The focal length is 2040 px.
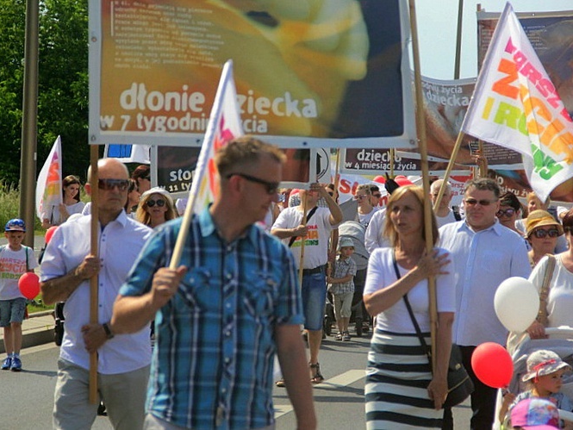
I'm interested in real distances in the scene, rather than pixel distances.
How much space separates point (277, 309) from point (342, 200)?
1078 inches

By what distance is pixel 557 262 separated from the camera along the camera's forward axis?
11.8m

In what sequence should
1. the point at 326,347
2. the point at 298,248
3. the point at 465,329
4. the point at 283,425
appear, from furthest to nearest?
the point at 326,347 → the point at 298,248 → the point at 283,425 → the point at 465,329

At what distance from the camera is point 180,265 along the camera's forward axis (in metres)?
6.60

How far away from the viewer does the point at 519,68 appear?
1283cm

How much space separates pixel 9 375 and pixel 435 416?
10.1 m

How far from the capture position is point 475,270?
40.1 ft

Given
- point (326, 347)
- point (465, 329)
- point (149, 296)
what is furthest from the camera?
point (326, 347)

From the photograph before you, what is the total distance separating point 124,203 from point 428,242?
1.62 m

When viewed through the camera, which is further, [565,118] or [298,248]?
[298,248]

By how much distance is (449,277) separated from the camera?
999cm

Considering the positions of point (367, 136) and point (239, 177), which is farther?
point (367, 136)

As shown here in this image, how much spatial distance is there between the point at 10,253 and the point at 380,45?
11.1 metres

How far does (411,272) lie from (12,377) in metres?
10.2

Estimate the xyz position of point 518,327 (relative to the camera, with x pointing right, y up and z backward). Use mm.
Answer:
(1257, -607, -11067)

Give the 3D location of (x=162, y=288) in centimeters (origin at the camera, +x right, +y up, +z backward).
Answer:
(-39, -23, -638)

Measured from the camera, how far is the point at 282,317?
22.6ft

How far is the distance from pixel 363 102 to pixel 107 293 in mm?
1635

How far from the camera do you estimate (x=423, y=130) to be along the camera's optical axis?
33.5 ft

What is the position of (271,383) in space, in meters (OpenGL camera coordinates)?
(-0.05, -0.58, -6.99)

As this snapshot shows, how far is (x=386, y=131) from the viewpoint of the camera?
10.5 metres

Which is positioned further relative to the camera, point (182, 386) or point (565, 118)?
point (565, 118)

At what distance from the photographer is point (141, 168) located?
2015 cm
